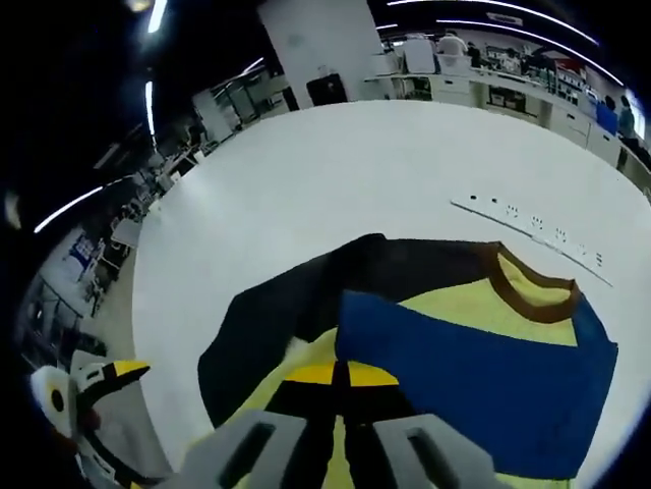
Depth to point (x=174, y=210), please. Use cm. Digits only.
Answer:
64.9
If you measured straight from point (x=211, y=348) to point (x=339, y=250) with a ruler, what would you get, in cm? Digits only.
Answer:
19.9
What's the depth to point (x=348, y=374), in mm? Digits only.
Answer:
93
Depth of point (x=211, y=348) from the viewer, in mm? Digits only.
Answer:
217
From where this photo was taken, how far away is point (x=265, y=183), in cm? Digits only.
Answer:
45.4
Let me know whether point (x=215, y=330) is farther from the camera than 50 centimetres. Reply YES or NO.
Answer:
NO
